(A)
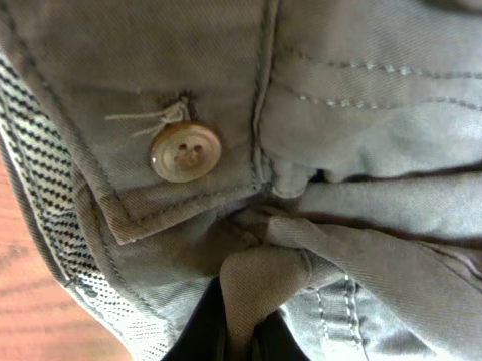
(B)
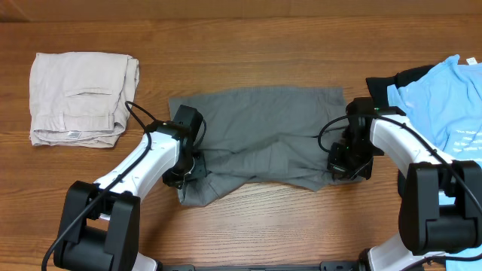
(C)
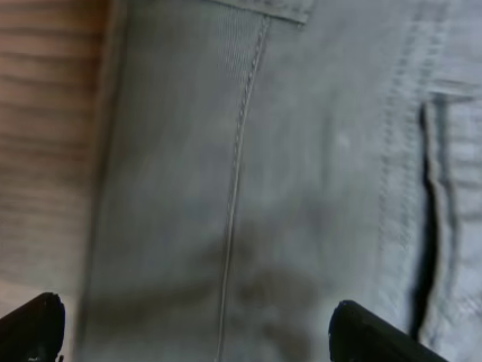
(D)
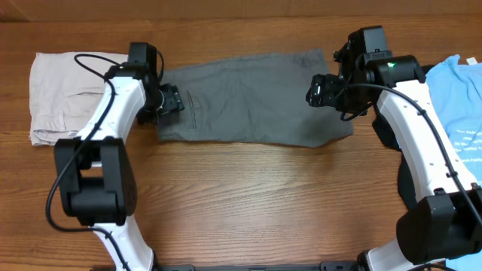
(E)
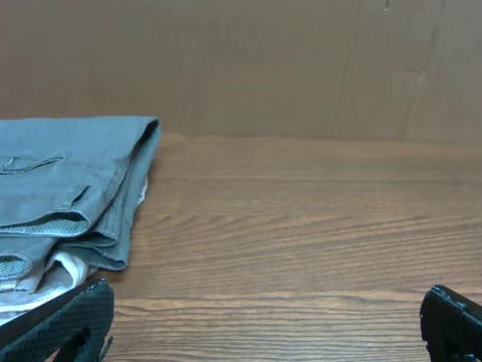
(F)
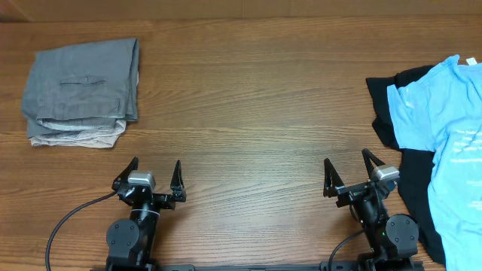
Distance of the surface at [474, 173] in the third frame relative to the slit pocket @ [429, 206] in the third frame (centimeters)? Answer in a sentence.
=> They're about 2.1 cm apart.
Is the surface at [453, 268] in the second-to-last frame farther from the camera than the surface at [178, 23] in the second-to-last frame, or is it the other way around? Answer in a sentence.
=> The surface at [178, 23] in the second-to-last frame is deeper.
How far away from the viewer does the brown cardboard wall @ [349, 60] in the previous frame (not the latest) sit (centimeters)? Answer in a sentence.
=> The camera is 54.6 cm from the brown cardboard wall @ [349, 60] in the previous frame (not the latest).
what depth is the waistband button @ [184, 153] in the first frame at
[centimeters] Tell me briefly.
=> 9.9 cm from the camera.
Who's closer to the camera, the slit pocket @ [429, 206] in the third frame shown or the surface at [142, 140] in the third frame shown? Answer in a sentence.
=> The closer one is the surface at [142, 140] in the third frame shown.
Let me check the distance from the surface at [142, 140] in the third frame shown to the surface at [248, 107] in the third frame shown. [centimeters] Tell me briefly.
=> Just about 3.9 cm.
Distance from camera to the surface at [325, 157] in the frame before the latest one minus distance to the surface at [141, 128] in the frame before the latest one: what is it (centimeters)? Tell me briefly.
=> Roughly 15.3 cm farther from the camera.
